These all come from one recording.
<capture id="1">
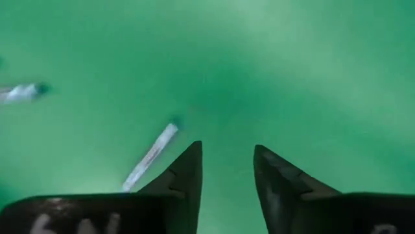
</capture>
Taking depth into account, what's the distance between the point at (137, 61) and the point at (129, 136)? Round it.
That's roughly 0.06 m.
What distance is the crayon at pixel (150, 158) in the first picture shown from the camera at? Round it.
0.17 m.
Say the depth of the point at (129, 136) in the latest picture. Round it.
Roughly 0.17 m from the viewpoint.
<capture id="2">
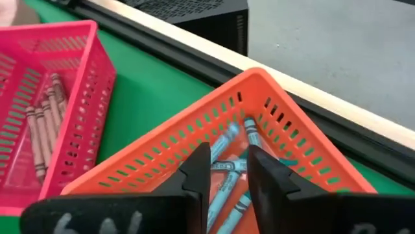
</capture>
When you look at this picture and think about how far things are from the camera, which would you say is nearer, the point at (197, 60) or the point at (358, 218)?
The closer one is the point at (358, 218).
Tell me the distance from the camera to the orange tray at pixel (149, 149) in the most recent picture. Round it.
It's roughly 0.14 m from the lens.
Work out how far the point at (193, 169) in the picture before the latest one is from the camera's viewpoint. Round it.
Its depth is about 0.08 m.
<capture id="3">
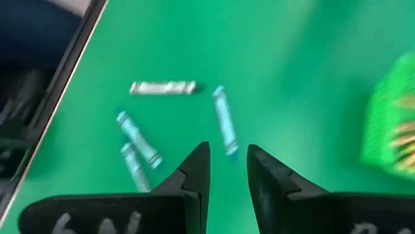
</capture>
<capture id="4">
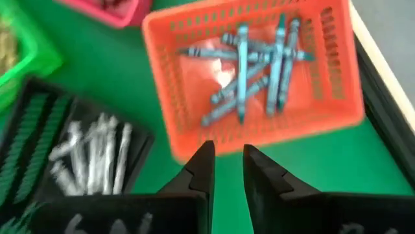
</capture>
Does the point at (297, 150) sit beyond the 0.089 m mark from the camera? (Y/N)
Y
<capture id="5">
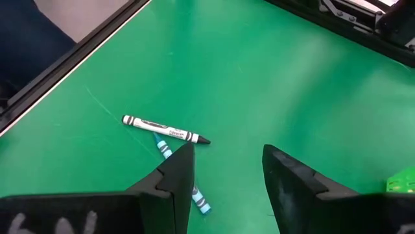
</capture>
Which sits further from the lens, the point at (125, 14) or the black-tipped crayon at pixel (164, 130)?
The point at (125, 14).
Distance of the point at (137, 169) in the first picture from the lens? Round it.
Its depth is about 0.18 m.
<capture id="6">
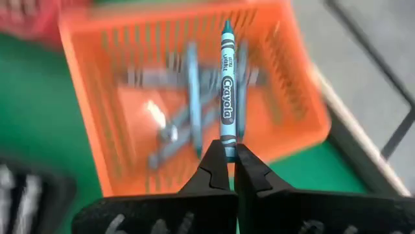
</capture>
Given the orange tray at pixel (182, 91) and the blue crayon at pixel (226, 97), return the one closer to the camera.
The blue crayon, by the look of it.
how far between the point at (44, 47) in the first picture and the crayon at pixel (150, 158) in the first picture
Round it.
0.12 m
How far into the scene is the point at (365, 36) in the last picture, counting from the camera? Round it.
1.10 m from the camera.
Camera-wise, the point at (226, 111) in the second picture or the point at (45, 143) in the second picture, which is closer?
The point at (226, 111) in the second picture is in front.
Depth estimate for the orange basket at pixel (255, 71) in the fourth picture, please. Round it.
The depth is 0.20 m.
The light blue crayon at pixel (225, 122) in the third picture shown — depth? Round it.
The light blue crayon at pixel (225, 122) in the third picture shown sits about 0.25 m away.
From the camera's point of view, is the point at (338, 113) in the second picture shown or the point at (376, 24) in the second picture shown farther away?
The point at (376, 24) in the second picture shown is farther.
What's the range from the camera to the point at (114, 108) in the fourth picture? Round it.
Maybe 0.22 m.
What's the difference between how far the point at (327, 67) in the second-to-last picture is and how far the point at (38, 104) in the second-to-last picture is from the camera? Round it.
Around 0.09 m deeper.
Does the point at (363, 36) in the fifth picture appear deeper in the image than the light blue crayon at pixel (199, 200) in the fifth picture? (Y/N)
Y
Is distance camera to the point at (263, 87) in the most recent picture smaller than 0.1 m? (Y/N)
N
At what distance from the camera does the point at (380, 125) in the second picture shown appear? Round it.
I'd say 0.16 m.
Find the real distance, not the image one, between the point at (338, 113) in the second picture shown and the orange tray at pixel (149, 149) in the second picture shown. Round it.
approx 0.15 m
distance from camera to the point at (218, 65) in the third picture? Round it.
Roughly 0.27 m from the viewpoint.
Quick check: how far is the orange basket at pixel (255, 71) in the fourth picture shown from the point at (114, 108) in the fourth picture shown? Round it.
Estimated: 0.15 m.
